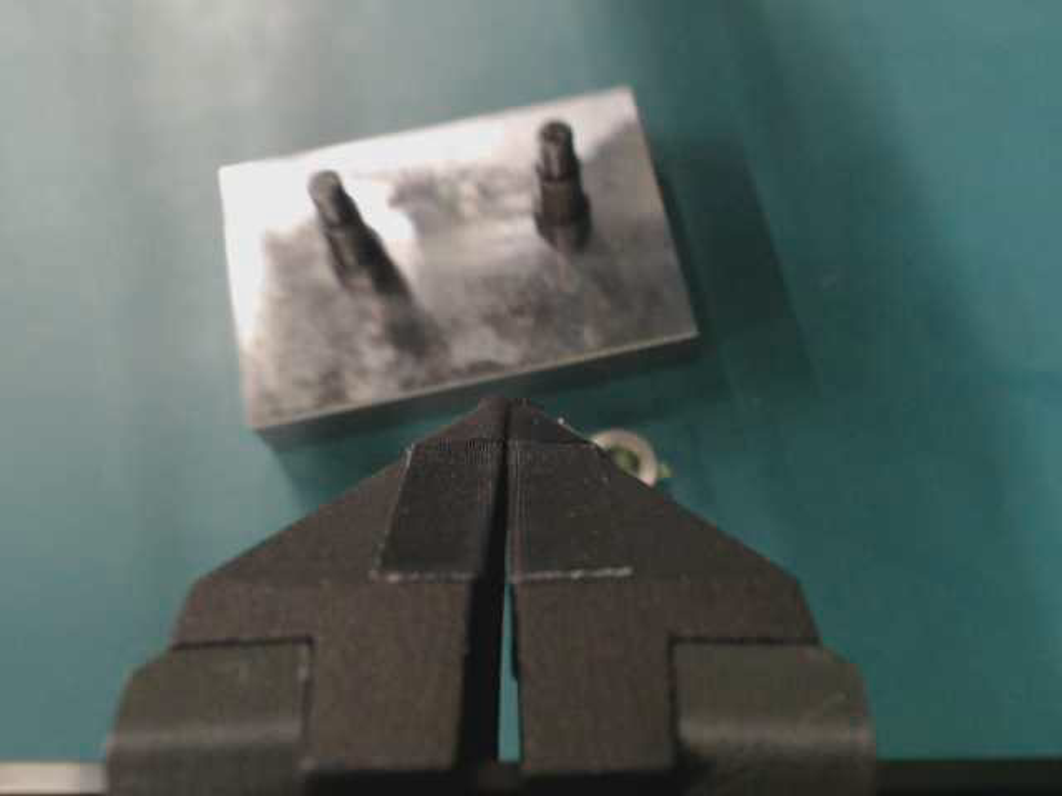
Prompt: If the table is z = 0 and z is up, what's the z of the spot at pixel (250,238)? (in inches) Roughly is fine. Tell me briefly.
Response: It's 1 in up.

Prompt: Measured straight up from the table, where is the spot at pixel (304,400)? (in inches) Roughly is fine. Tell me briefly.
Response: It's 1 in up.

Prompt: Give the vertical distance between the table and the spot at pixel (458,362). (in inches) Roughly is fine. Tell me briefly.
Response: Its height is 1 in.

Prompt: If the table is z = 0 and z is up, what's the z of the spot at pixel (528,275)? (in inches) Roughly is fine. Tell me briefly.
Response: Its height is 1 in.

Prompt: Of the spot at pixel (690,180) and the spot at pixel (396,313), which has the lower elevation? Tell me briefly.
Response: It's the spot at pixel (690,180).

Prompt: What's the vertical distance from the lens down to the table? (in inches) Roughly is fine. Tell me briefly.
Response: It's 13 in up.

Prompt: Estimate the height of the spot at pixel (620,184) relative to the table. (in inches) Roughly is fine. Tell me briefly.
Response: Its height is 1 in.

